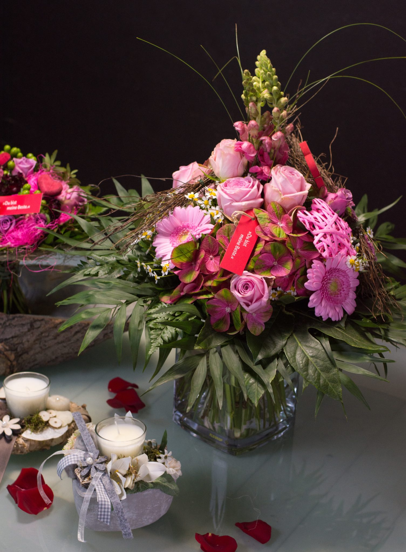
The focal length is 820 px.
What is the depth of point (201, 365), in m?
0.89
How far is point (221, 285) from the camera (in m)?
0.89
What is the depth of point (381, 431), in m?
1.04
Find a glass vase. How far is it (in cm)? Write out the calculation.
Location: (235, 413)
Opposite edges: (174, 411), (293, 416)
Size in pixels = √((293 − 174)² + (416 − 411)²) = 119 px
Physical size ≈ 14.4 cm
Depth = focal length × physical size / size in pixels = 820 × 14.4 / 119 = 99.2 cm
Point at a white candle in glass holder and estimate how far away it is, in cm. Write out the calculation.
Location: (120, 436)
Opposite edges: (96, 436), (145, 436)
Size in pixels = 145 − 96 = 49 px
Physical size ≈ 5.2 cm
Depth = focal length × physical size / size in pixels = 820 × 5.2 / 49 = 87.0 cm
